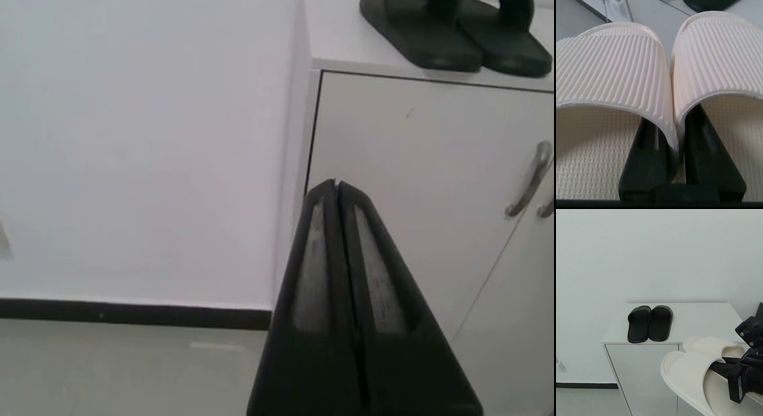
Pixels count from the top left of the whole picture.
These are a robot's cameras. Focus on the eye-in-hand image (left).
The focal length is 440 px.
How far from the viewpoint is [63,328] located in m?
0.91

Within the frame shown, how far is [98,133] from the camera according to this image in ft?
2.22

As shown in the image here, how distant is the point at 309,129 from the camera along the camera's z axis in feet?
1.26

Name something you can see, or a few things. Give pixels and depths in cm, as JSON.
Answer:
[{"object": "white cabinet", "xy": [411, 156], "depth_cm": 40.4}]

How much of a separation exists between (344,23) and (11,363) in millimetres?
852

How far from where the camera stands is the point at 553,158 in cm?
41.1

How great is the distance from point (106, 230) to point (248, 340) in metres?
0.36

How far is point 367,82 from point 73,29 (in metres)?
0.43

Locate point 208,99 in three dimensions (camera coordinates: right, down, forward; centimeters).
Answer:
(-9.8, -15.5, 64.3)

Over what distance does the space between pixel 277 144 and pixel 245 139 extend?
4.8 centimetres

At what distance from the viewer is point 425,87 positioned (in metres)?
0.36

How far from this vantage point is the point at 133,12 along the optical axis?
58.2 centimetres

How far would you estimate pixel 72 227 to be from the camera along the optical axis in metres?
0.78

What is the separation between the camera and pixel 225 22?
1.923 feet

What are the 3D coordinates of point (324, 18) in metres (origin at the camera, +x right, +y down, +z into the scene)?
(0.046, -0.185, 0.433)

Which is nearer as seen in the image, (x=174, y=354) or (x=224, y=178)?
(x=224, y=178)

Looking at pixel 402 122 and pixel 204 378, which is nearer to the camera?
pixel 402 122
